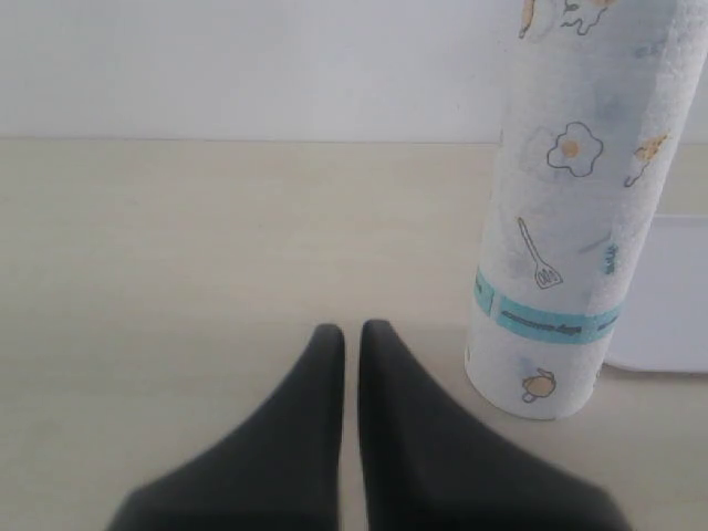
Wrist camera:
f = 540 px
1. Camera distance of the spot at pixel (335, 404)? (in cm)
8.1 cm or so.
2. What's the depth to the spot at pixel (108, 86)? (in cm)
Roughly 64.5 cm.
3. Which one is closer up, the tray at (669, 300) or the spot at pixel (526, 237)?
The spot at pixel (526, 237) is closest.
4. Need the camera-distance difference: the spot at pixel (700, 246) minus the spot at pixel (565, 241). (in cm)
Around 21.9 cm deeper.
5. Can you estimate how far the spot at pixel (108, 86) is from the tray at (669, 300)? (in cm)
roughly 61.7 cm
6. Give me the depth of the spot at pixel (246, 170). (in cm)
I'd say 60.8 cm.
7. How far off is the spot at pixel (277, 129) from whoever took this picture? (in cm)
67.4 cm from the camera.
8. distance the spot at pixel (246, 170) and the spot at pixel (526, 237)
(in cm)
Roughly 39.9 cm.
